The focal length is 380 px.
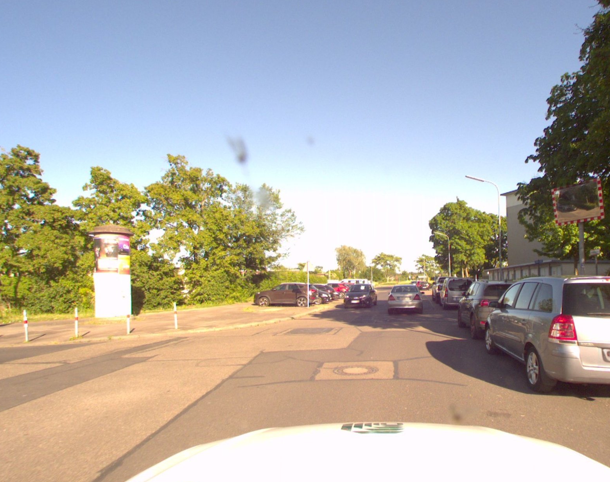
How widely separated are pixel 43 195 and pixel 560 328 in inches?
1041

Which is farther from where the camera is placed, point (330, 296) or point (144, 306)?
point (330, 296)

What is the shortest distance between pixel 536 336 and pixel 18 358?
11.4 meters

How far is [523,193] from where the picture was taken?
12842mm

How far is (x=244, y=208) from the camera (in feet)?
111

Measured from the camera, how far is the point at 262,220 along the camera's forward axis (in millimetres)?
32113

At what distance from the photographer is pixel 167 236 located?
26.4 metres

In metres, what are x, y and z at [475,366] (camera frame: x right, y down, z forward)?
(3.00, 2.17, 6.11)

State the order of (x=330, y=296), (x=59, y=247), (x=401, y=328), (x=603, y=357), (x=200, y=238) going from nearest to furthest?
1. (x=603, y=357)
2. (x=401, y=328)
3. (x=59, y=247)
4. (x=200, y=238)
5. (x=330, y=296)

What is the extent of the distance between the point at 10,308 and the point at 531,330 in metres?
27.0

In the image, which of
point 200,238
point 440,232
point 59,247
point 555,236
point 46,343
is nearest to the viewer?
point 46,343

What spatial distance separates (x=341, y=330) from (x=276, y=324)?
4.08 meters

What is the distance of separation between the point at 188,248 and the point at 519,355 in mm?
22914

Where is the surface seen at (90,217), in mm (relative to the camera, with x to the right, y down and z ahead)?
(-12076, -1165, 24549)

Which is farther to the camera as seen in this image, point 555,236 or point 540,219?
point 555,236

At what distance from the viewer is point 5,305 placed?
77.3 ft

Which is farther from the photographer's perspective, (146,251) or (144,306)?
(146,251)

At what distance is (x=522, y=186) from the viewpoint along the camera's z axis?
12755mm

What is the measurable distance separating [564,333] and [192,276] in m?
24.5

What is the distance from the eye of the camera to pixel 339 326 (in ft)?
43.6

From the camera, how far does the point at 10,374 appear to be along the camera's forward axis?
804cm

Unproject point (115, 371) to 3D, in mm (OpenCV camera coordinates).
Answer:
(-3549, 2508, 7800)

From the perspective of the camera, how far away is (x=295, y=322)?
1565 centimetres
